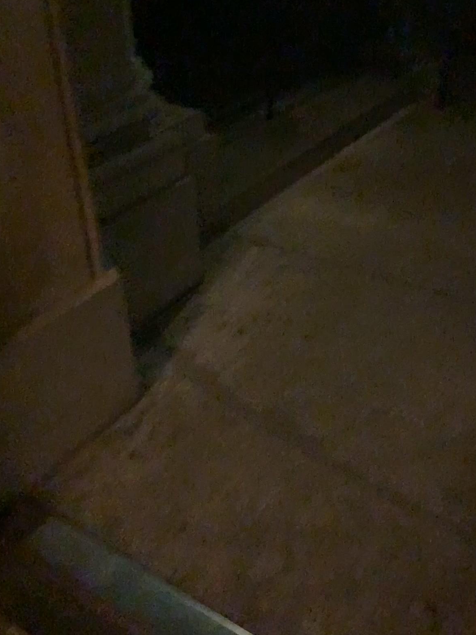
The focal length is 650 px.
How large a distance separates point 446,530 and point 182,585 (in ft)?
2.25

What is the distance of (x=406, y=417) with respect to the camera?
206 cm

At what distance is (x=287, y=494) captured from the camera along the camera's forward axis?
1.81m

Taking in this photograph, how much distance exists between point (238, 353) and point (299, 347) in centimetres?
23

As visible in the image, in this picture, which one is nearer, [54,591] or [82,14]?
[54,591]

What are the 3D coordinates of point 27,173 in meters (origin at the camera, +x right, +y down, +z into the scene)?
(-0.49, -0.34, 1.54)

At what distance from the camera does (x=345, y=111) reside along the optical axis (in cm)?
433

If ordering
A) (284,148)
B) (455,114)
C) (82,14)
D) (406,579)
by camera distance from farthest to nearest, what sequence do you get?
(455,114) > (284,148) > (82,14) > (406,579)

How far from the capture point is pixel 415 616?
1490mm

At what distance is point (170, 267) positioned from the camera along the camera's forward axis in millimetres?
2560

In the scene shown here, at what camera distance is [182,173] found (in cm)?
259

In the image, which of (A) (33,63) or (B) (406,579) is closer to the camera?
(A) (33,63)

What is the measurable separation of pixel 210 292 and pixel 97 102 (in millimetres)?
909

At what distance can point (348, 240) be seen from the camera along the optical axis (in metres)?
3.05

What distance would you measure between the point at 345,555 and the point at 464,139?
3.36 m

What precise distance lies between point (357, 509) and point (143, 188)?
1309 mm

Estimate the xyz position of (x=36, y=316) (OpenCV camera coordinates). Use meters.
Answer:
(-0.52, 0.00, 1.68)

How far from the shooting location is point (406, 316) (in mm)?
2520

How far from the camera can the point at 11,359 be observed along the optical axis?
5.35 ft

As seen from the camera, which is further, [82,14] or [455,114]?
[455,114]

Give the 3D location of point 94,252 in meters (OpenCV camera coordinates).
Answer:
(-0.40, -0.18, 1.83)

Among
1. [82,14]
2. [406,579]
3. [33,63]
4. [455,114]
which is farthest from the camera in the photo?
[455,114]

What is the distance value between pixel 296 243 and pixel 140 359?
41.8 inches
